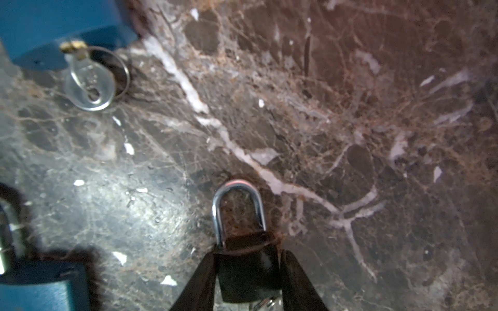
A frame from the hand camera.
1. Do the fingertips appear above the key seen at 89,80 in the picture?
no
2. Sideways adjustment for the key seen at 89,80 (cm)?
6 centimeters to the left
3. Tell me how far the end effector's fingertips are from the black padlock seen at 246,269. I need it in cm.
1 centimeter
